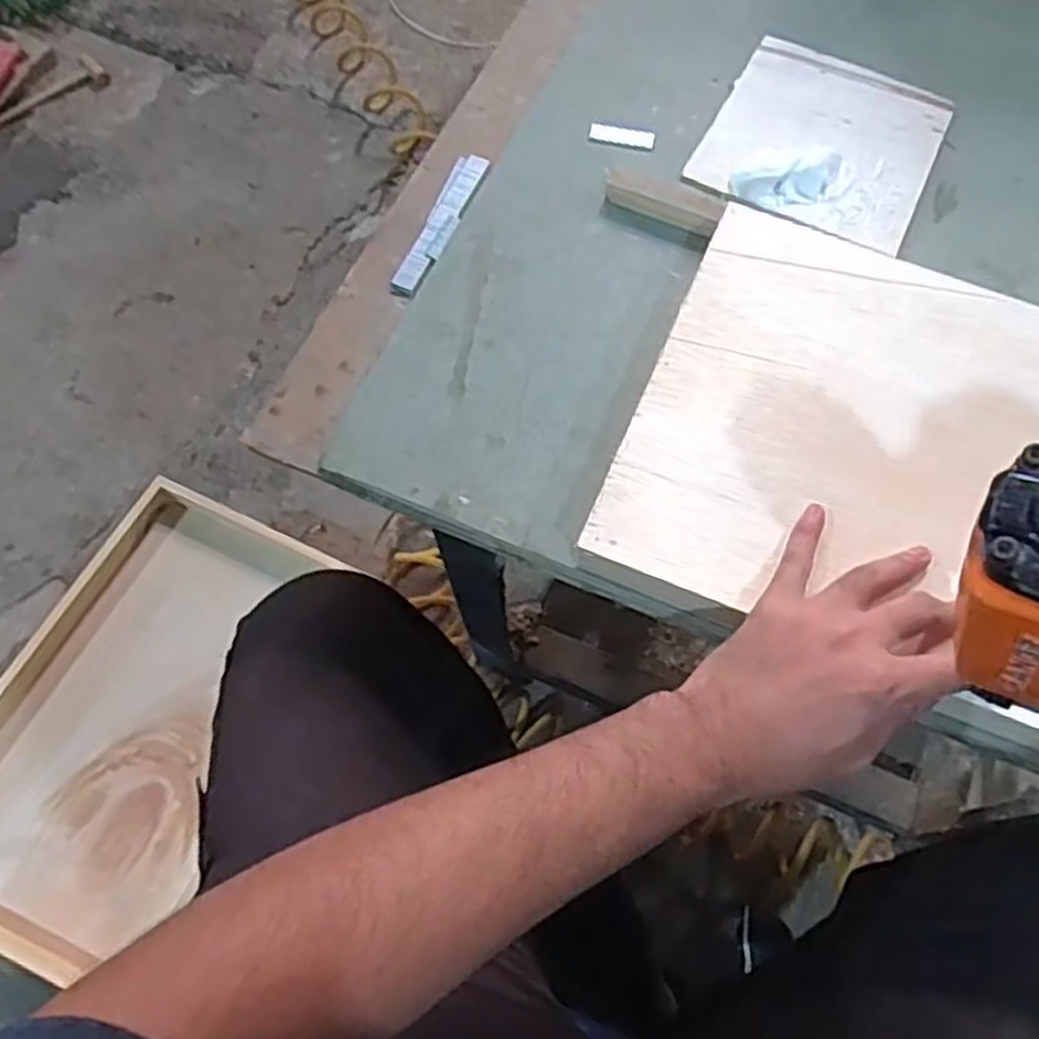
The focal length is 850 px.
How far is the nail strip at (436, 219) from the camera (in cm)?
55.4
